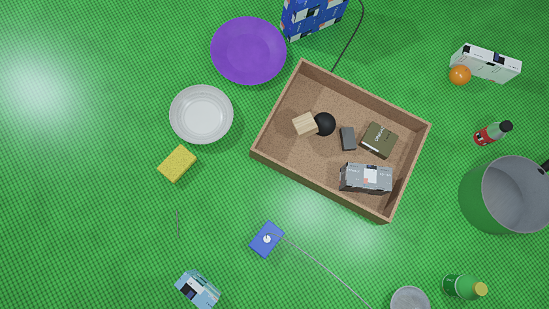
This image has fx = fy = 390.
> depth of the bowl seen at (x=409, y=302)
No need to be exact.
40 in
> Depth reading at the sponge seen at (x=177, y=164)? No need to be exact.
40 in
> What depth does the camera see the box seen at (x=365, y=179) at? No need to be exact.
40 in
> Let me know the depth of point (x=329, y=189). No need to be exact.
39 in
